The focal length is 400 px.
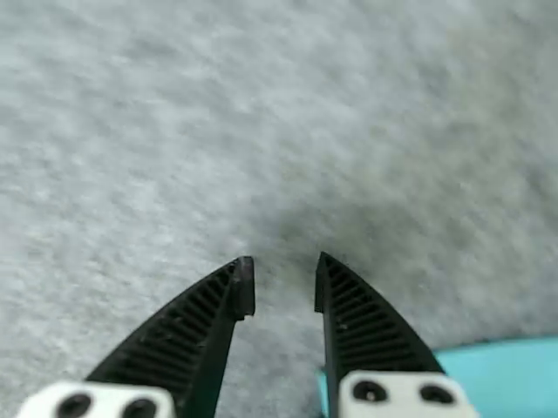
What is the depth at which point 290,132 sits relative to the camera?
0.112 meters

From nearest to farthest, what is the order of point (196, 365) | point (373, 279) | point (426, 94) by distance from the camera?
point (196, 365) < point (426, 94) < point (373, 279)

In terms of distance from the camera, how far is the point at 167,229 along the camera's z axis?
12.2 centimetres

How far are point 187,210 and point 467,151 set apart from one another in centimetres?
8.4

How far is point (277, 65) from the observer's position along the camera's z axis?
0.105 m

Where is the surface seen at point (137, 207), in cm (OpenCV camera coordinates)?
(-3.9, 0.1, 11.9)

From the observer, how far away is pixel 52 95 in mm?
105

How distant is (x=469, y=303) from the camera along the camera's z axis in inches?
5.34

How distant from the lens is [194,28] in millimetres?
101

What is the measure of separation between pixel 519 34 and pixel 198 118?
0.089m

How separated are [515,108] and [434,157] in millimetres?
26

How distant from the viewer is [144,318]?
0.134 metres

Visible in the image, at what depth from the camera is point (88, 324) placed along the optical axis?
134 millimetres

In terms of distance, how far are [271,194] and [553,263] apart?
0.096 meters

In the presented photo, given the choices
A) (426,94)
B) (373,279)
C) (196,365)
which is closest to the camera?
(196,365)

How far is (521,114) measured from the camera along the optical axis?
0.113 metres

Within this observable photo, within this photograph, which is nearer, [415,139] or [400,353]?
[400,353]

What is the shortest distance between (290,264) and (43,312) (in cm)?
8.3

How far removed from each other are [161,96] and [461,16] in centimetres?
8.2

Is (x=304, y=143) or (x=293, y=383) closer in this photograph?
(x=304, y=143)

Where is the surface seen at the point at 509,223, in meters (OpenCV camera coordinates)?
(0.076, 0.006, 0.125)

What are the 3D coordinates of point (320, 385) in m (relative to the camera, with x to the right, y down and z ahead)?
(0.019, 0.067, 0.148)
